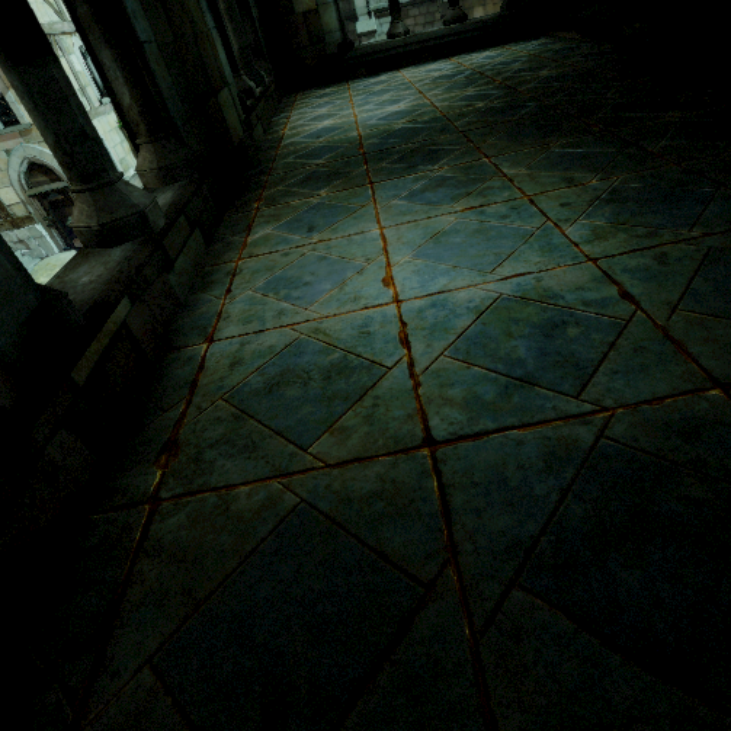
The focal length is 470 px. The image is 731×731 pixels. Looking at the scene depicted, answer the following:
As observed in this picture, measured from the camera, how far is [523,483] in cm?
121

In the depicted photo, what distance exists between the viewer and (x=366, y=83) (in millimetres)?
7385

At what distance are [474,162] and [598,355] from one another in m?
2.33

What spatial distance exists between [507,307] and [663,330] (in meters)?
0.56

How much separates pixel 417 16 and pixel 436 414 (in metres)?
24.3

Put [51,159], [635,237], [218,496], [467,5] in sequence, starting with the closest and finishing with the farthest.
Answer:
1. [218,496]
2. [635,237]
3. [51,159]
4. [467,5]

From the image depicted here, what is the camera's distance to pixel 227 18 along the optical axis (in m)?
5.93

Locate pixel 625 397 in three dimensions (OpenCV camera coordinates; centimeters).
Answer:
(78, 10, 136)

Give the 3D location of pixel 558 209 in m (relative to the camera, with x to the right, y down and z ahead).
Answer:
(1.04, -0.83, 2.46)

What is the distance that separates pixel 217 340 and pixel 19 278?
784mm

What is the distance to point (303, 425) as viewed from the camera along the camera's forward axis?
1578 millimetres

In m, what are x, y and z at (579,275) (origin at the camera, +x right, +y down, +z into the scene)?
(0.90, -0.38, 1.93)

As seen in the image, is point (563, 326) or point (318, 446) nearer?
point (318, 446)

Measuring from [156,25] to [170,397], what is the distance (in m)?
2.60

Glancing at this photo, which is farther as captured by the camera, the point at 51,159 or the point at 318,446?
the point at 51,159

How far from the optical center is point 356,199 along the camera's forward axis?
10.6 ft

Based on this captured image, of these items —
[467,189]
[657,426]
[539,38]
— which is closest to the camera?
[657,426]

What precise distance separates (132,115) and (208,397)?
2059 mm

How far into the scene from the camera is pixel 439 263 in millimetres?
2268

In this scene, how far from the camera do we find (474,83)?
18.6ft

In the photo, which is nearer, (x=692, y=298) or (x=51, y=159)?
(x=692, y=298)

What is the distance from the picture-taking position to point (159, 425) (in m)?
1.75

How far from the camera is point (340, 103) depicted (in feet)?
21.0
